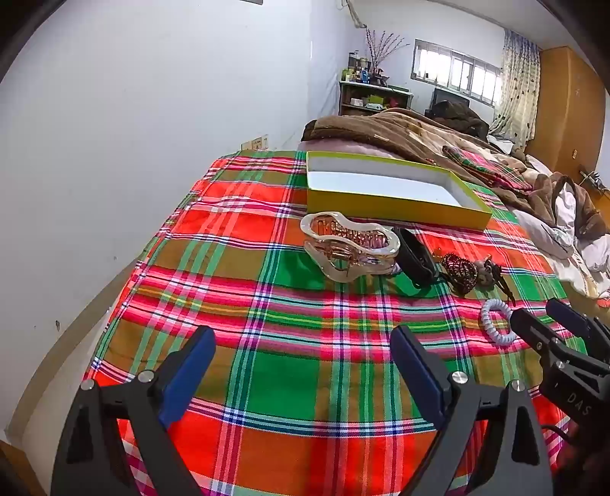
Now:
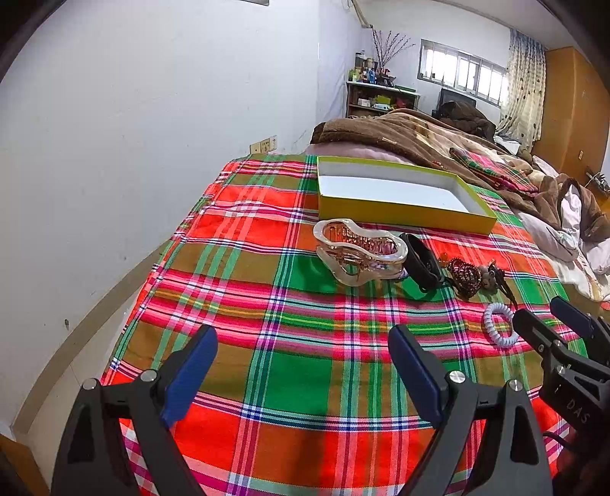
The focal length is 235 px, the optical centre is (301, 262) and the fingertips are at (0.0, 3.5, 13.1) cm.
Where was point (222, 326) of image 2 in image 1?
[204, 324]
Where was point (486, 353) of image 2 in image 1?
[485, 352]
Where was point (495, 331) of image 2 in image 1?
[493, 328]
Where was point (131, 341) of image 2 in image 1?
[113, 340]
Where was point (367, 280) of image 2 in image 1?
[357, 275]
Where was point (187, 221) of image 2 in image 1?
[173, 217]
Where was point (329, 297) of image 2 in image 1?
[316, 293]
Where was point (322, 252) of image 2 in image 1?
[310, 247]
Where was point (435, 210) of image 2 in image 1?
[429, 204]
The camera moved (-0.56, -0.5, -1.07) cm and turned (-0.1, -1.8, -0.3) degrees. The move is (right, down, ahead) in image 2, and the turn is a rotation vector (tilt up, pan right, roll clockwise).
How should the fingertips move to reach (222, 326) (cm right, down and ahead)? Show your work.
Same point in image 1: (204, 324)
Lens distortion: too large to triangulate
Estimated depth ≈ 18.0 cm
Right of the camera ≈ -6.4 cm
Down from the camera ≈ 5.2 cm
Offset = (right, down, depth) - fingertips = (-6.4, 5.2, 18.0) - (0.0, 3.5, 13.1) = (-6.4, 1.7, 4.9) cm
Between the fingers? no
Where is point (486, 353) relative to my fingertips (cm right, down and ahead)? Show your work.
Same point in image 1: (485, 352)
Lens distortion: too large to triangulate
Estimated depth ≈ 15.0 cm
Right of the camera ≈ 16.7 cm
Down from the camera ≈ 8.2 cm
Offset = (right, down, depth) - fingertips = (16.7, 8.2, 15.0) - (0.0, 3.5, 13.1) = (16.7, 4.7, 1.9) cm
Between the fingers? no
